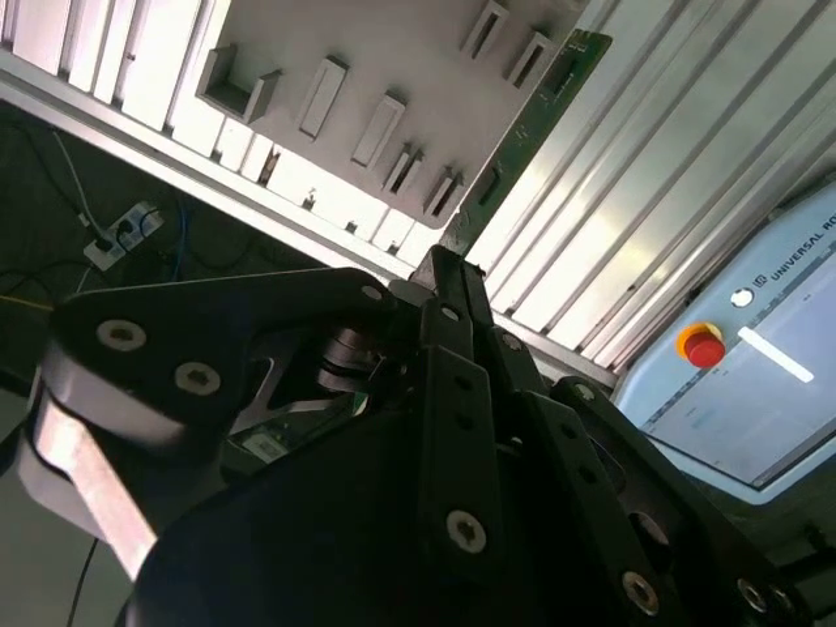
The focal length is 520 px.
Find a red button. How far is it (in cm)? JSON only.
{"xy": [703, 346], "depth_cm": 41.8}
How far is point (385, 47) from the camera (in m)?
0.356
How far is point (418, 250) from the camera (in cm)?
44.2
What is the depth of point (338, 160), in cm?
39.7
